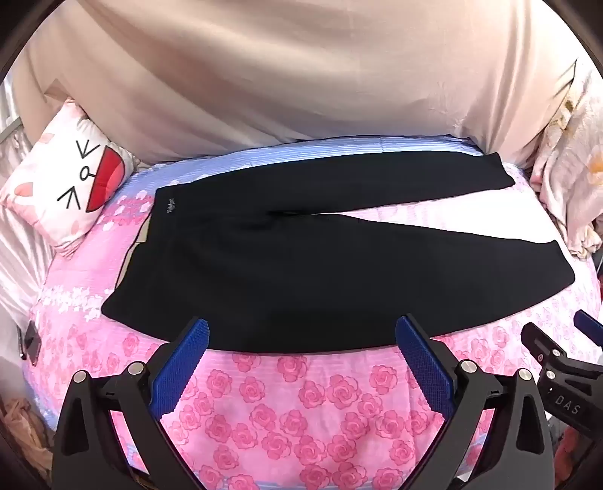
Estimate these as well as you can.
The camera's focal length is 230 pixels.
the surface at 285,362 camera depth (inches): 9.9
the surface at 385,189 camera depth (inches): 16.0
the surface at 291,391 camera depth (inches): 9.0
the surface at 364,328 camera depth (inches): 10.5
the surface at 297,210 camera depth (inches): 15.1
the surface at 285,220 camera depth (inches): 14.8
